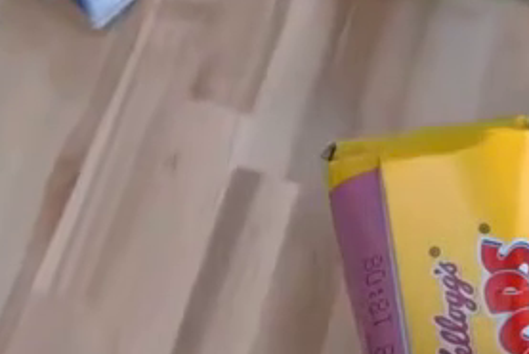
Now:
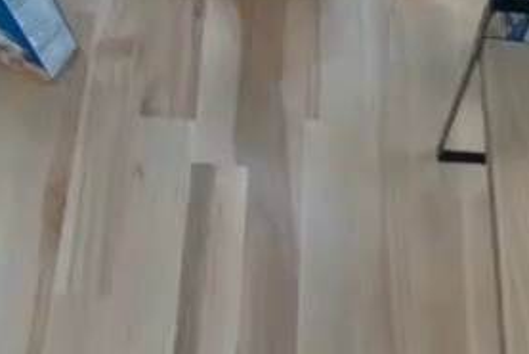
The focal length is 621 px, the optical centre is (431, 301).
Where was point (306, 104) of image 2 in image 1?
[385, 123]
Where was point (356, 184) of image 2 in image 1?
hidden
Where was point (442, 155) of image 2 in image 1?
out of view
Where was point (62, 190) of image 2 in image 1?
[76, 164]
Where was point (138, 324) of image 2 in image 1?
[124, 347]
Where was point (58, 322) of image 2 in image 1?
[31, 324]
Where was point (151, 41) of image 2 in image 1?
[225, 8]
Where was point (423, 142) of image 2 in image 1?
hidden
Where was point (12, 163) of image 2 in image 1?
[27, 118]
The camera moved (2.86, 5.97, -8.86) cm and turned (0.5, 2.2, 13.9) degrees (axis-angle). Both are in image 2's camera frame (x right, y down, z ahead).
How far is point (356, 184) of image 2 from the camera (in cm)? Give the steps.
In image 1: hidden, so can't triangulate
Estimated depth ≈ 52.0 cm
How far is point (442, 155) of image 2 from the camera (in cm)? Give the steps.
In image 1: out of view, so can't triangulate
Estimated depth ≈ 54.2 cm
